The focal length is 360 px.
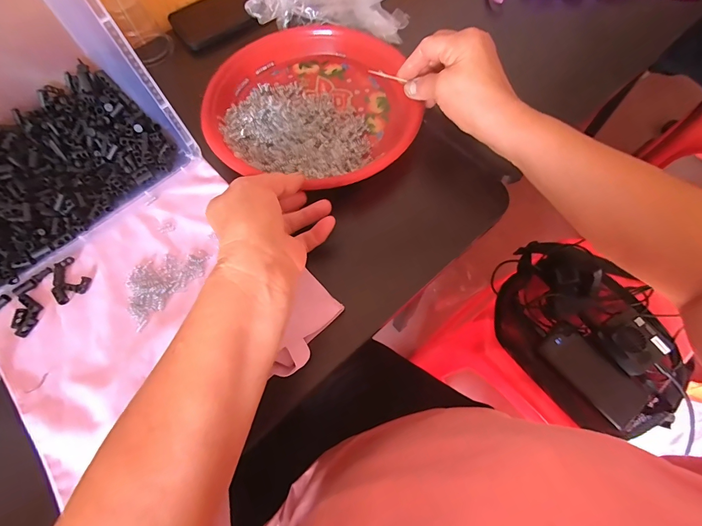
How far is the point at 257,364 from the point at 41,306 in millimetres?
263

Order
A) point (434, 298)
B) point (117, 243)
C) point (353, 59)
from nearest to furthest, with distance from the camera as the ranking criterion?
point (117, 243) < point (353, 59) < point (434, 298)

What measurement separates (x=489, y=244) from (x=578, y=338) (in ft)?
2.024

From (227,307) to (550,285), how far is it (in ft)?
1.882

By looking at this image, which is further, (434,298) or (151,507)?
(434,298)

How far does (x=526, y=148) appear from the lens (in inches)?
12.75

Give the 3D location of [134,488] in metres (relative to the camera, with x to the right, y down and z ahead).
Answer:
(-0.110, 0.115, 0.185)

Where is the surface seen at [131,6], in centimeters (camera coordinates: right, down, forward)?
(-27.8, -32.5, 46.0)

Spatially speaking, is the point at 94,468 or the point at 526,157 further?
the point at 526,157

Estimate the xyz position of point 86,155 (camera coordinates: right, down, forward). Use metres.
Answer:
(-0.287, -0.117, 0.394)

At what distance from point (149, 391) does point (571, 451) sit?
0.880 ft

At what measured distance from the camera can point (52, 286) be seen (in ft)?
1.163

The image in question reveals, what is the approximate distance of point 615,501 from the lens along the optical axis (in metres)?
0.193

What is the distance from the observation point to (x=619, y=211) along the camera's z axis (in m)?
0.304

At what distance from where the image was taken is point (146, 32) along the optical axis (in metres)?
0.477

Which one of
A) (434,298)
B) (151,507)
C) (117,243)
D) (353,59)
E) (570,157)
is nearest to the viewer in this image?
(151,507)

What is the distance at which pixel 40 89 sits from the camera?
38.5cm

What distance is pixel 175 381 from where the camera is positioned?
0.687ft

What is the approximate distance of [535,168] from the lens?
0.332 meters

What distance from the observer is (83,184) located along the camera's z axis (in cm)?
38.0

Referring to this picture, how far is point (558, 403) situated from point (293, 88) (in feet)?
1.901

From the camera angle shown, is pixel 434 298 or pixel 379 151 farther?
pixel 434 298

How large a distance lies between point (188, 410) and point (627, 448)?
27.3 cm
